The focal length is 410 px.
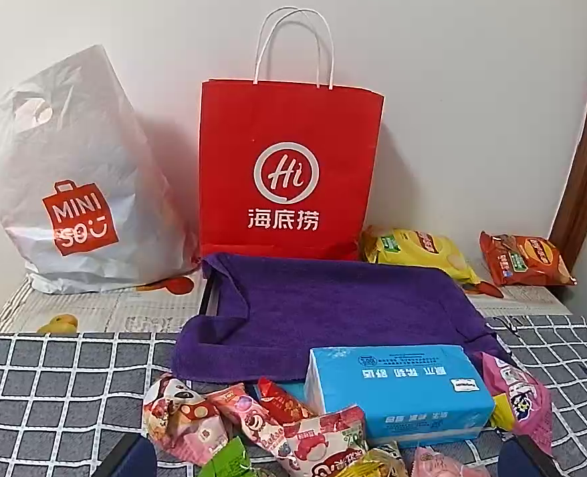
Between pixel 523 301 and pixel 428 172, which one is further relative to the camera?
pixel 428 172

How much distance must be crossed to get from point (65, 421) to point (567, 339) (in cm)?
65.3

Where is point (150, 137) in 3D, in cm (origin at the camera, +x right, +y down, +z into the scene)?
(-22.0, -16.1, 59.7)

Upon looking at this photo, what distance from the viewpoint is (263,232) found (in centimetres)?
56.8

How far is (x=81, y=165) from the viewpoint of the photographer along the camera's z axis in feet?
1.441

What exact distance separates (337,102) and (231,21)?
0.683 feet

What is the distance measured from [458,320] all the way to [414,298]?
0.082 meters

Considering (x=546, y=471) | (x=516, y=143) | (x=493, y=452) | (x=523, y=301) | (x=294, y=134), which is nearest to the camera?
(x=546, y=471)

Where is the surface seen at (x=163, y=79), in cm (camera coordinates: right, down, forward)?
(-19.3, -24.2, 56.1)

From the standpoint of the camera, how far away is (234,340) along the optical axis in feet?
1.451

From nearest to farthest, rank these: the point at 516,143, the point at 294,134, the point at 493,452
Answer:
the point at 493,452 → the point at 294,134 → the point at 516,143

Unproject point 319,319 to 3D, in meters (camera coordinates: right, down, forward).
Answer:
(0.032, 0.099, 0.496)

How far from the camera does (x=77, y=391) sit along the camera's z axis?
34.9 cm

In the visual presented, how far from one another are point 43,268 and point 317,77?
0.474 m

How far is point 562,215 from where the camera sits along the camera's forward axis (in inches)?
28.41

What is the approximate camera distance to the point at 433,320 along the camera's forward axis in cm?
51.0

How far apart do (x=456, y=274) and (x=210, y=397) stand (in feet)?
1.427

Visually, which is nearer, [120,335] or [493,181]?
[120,335]

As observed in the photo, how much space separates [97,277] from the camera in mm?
521

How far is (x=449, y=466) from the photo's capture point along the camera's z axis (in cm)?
27.2

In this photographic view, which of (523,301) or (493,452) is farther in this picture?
(523,301)

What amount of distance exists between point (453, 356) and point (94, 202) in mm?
446

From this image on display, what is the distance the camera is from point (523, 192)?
2.324 ft
